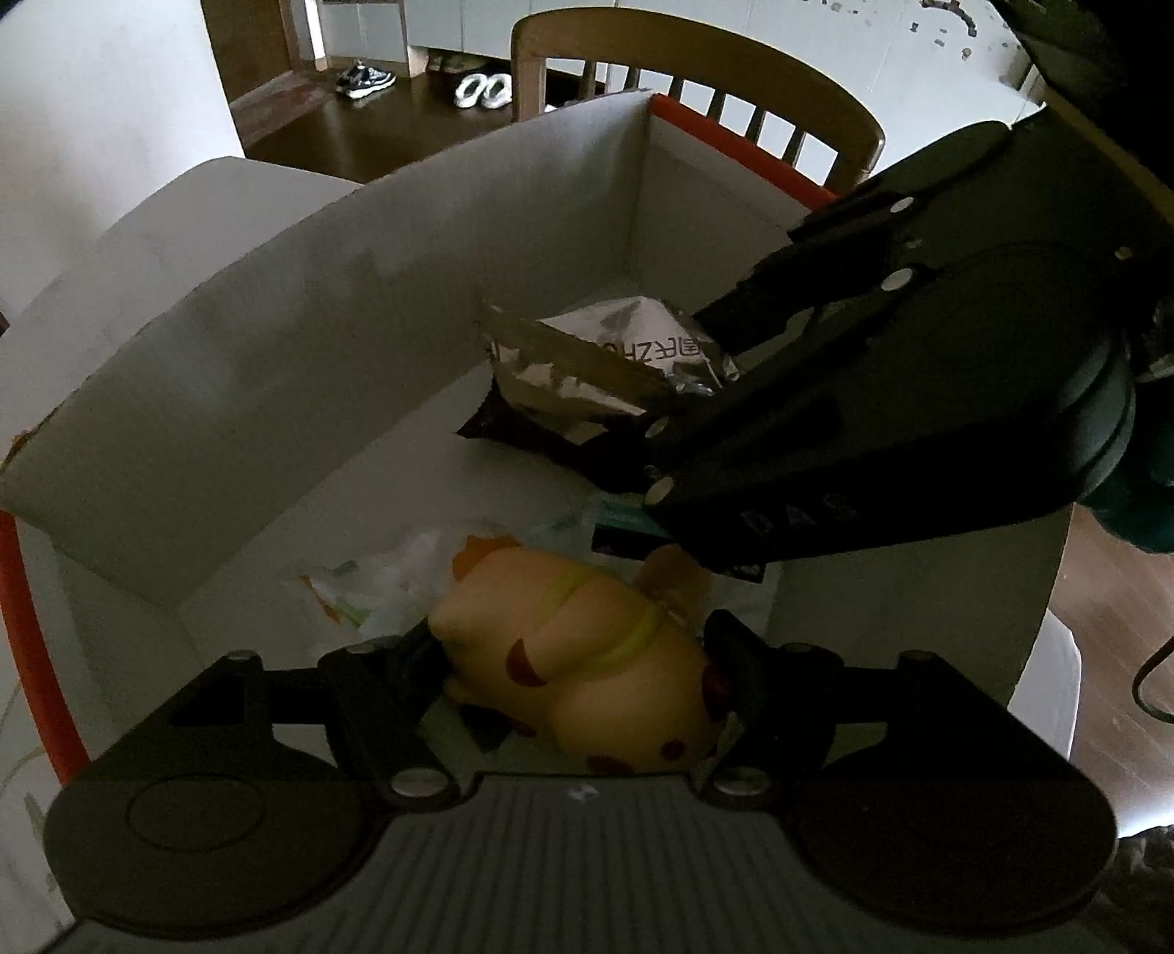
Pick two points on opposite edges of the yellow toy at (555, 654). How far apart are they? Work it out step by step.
True size ~ 6.3 cm
Endpoints: (443, 647), (709, 664)
Size in pixels = sqrt((709 - 443)**2 + (664 - 647)**2) = 267 px
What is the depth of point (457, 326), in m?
0.214
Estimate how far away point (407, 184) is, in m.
0.145
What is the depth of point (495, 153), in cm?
15.9
